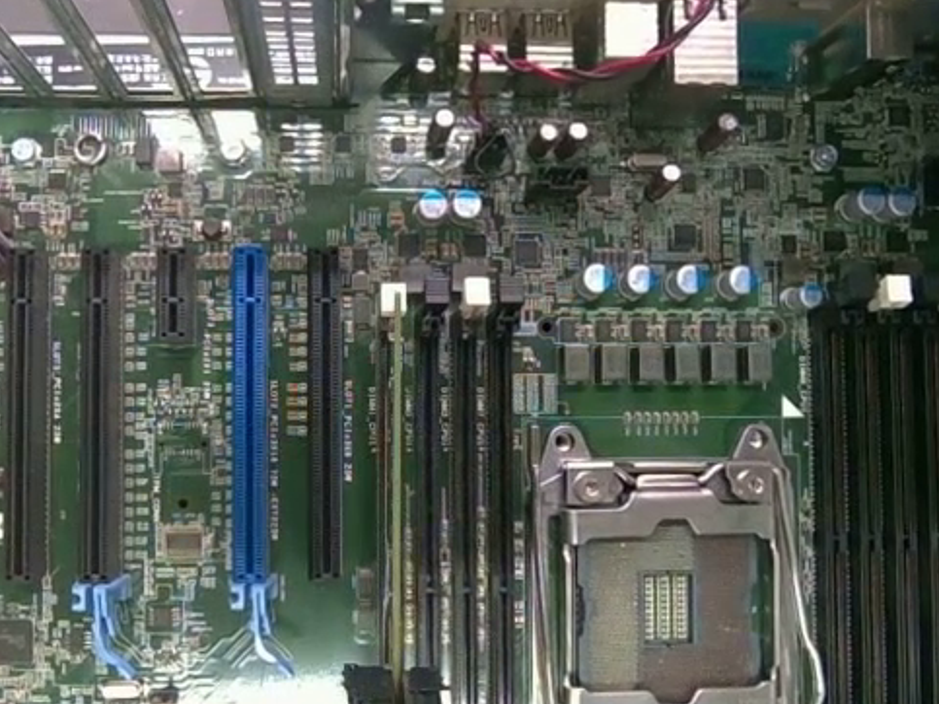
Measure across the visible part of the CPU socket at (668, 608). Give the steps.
Physical size ≈ 7.9 cm
Endpoints: (529, 610), (805, 607)
Size in the image = √((805 − 529)² + (610 − 607)²) = 276 px
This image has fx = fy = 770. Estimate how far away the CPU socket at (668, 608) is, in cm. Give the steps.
Depth = focal length × physical size ÷ size in the image = 770 × 7.9 ÷ 276 = 22.0 cm
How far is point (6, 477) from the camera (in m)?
0.211
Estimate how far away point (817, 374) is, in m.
0.223
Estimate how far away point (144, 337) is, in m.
0.219
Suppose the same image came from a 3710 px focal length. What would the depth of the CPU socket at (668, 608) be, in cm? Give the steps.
Depth = focal length × physical size ÷ size in the image = 3710 × 7.9 ÷ 276 = 106.2 cm
